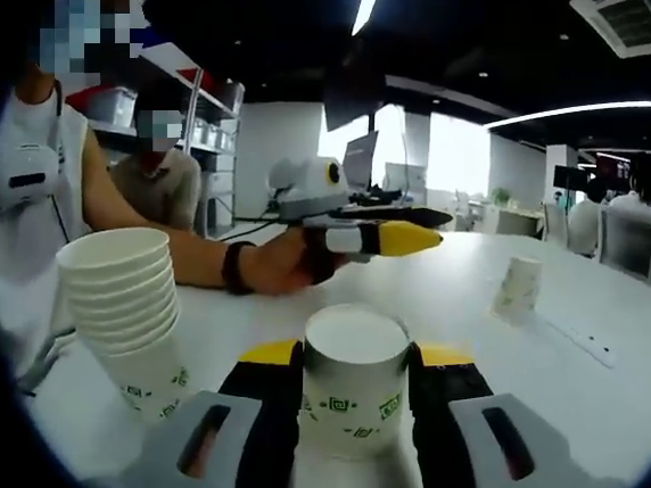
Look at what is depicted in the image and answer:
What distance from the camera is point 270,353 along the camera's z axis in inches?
3.59

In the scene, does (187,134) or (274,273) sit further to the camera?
(187,134)

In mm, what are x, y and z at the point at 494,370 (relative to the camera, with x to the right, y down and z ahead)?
(153, 123, 162)

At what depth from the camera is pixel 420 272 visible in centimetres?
42.4

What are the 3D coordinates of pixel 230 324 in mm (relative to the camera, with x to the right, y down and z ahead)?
(-108, 90, 245)

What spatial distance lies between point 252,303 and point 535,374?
33.4 centimetres

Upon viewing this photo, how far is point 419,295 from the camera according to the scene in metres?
0.33

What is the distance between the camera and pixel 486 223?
3383 millimetres

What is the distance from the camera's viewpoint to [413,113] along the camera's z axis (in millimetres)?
4409

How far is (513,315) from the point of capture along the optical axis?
228mm

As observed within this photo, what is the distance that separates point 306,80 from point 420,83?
2036 mm

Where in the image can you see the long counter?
(612, 424)

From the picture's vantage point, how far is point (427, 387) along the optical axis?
2.74 inches

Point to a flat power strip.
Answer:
(578, 339)

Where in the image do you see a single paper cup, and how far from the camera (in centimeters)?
(354, 393), 8.4 centimeters

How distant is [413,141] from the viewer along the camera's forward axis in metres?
4.54

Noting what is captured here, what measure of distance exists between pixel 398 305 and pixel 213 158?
367.8 cm

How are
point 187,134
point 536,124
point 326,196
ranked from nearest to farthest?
point 326,196
point 187,134
point 536,124

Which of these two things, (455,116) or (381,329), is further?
(455,116)

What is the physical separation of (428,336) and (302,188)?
8.45 inches
